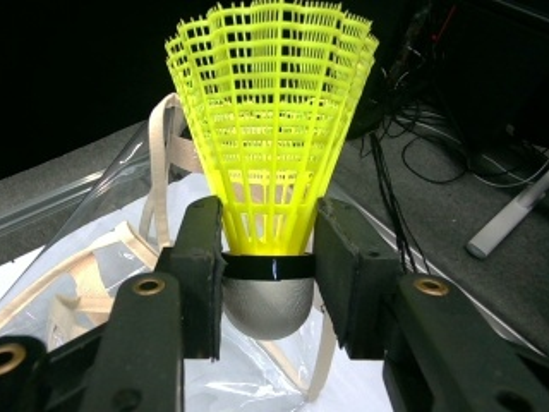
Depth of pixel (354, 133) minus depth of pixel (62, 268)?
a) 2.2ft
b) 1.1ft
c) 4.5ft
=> c
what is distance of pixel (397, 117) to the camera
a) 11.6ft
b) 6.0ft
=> b
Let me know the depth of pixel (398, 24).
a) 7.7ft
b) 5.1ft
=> b
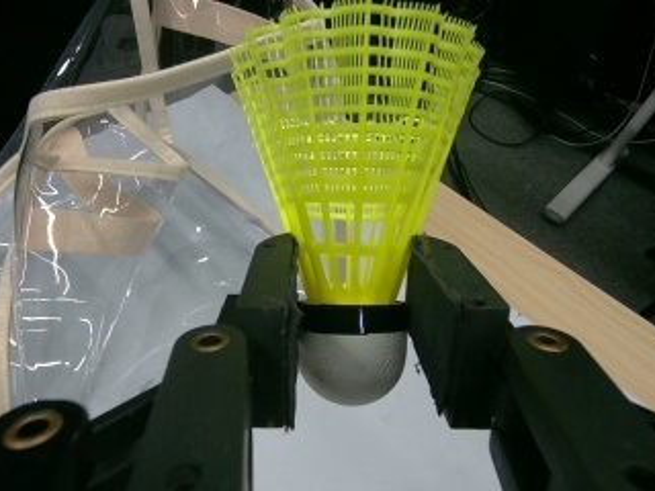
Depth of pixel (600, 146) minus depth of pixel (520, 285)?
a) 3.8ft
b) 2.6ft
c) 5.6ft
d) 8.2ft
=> a
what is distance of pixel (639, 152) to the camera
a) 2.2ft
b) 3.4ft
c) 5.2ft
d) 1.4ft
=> c
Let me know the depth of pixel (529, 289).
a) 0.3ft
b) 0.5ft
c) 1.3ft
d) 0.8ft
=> c
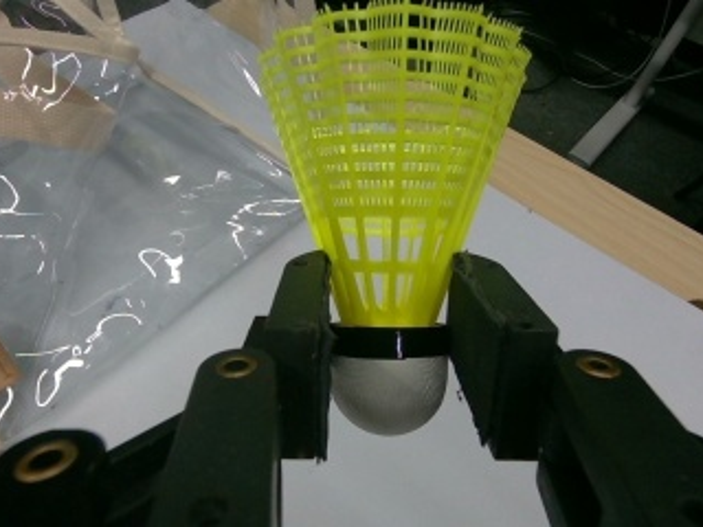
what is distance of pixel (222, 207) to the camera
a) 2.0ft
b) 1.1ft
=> b
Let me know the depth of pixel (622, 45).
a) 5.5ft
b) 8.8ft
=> a
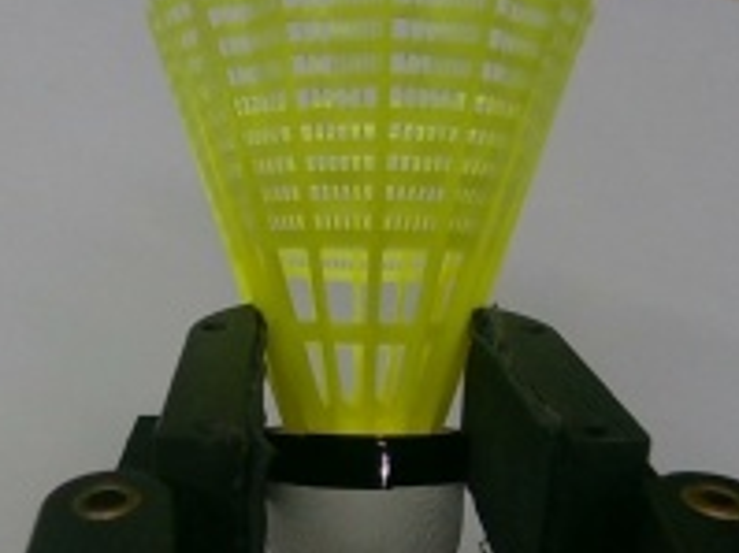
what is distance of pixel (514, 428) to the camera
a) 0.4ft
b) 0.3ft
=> b
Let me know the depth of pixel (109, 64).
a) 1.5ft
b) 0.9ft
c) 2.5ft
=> b
